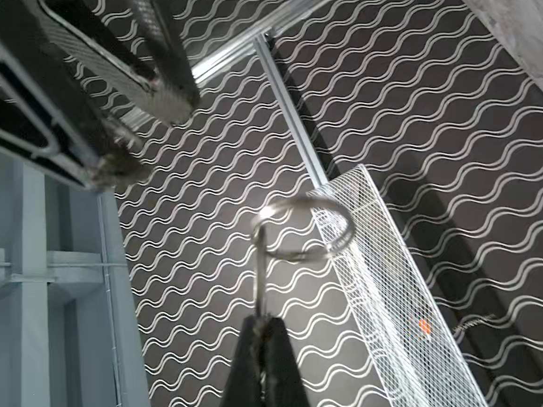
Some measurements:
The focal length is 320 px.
What distance separates the spot at (38,326) from the camera? Answer in cm. Number only.
Answer:
173.6
Camera-to-spot at (529,207) range? Answer in cm. Number only.
Answer:
52.9
Depth difference? the spot at (448,127) vs. the spot at (511,11). Answer in cm. Number only.
Answer:
13.4
Please tell me the depth of the spot at (271,77) as seen from the camera. Answer in cm. Number only.
Answer:
70.8
